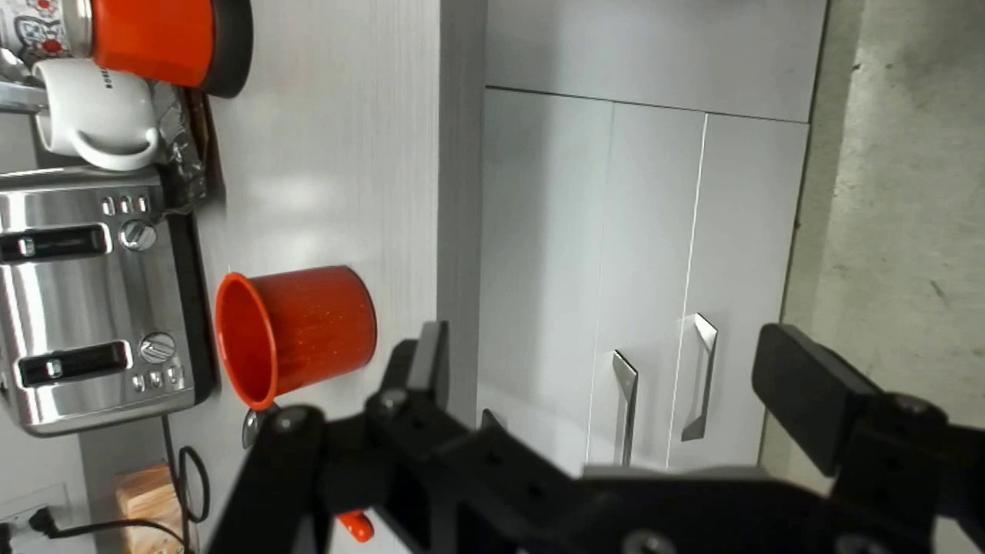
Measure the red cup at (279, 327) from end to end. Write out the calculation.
Actual span ≈ 11.1 cm
Opposite edges: (219, 354), (366, 289)
Span in pixels = √((366 - 219)² + (354 - 289)²) = 161 px
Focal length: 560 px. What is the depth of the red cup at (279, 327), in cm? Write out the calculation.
Distance from the camera = focal length · actual span / span in pixels = 560 · 11.1 / 161 = 38.6 cm
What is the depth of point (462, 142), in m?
0.34
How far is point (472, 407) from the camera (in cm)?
39.4
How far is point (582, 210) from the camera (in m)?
0.52
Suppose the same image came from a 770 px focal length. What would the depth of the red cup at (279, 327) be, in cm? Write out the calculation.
Distance from the camera = focal length · actual span / span in pixels = 770 · 11.1 / 161 = 53.1 cm
